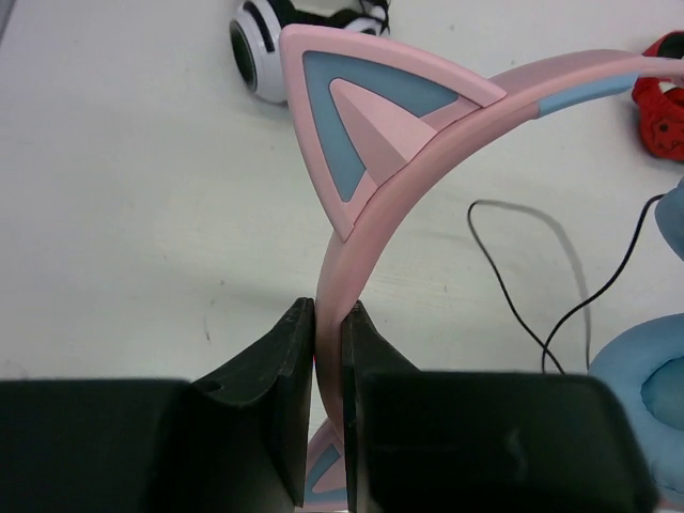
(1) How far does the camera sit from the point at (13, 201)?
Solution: Roughly 0.393 m.
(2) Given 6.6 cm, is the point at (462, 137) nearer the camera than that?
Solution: No.
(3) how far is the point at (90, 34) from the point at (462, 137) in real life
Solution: Roughly 0.488 m.
